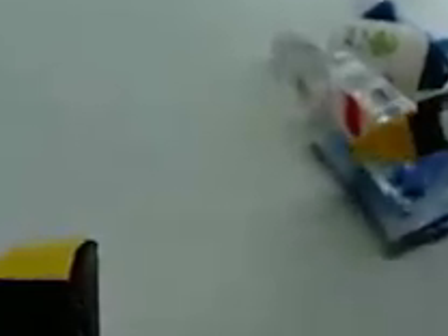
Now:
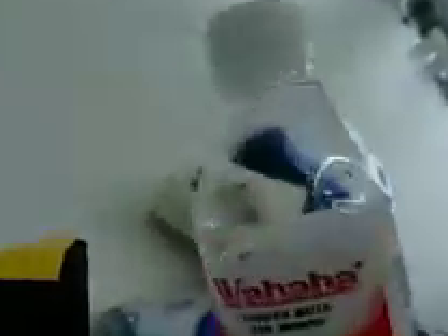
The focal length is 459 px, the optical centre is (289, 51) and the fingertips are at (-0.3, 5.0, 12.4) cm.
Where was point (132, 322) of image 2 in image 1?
[324, 150]
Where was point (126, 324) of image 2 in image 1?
[320, 152]
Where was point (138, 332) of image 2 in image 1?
[335, 155]
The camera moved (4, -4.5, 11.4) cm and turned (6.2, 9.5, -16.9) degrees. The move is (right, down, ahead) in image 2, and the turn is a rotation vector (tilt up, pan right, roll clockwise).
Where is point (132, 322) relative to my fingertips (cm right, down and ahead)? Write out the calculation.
Same point in image 1: (324, 150)
Lens distortion: too large to triangulate
Depth ≈ 19.9 cm
Right of the camera ≈ -8.2 cm
Down from the camera ≈ 14.1 cm
From the fingertips = (right, down, depth) - fingertips = (-8.2, 14.1, 19.9) - (-0.3, 5.0, 12.4) = (-7.9, 9.1, 7.5) cm
If I closed now, would that point be between the fingertips? no
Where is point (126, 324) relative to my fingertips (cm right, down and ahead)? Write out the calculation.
Same point in image 1: (320, 152)
Lens distortion: too large to triangulate
Depth ≈ 19.6 cm
Right of the camera ≈ -8.5 cm
Down from the camera ≈ 14.1 cm
From the fingertips = (right, down, depth) - fingertips = (-8.5, 14.1, 19.6) - (-0.3, 5.0, 12.4) = (-8.2, 9.1, 7.2) cm
If I closed now, would that point be between the fingertips? no
